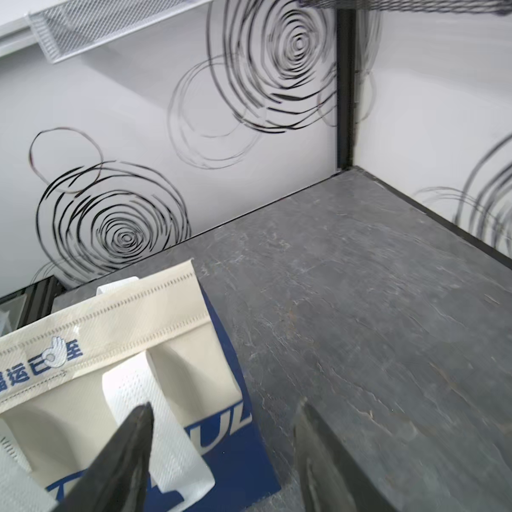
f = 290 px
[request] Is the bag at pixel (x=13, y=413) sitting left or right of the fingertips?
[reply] Left
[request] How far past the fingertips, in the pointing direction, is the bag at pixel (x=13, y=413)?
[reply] About 0.041 m
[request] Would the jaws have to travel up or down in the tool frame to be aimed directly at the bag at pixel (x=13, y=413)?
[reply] Down
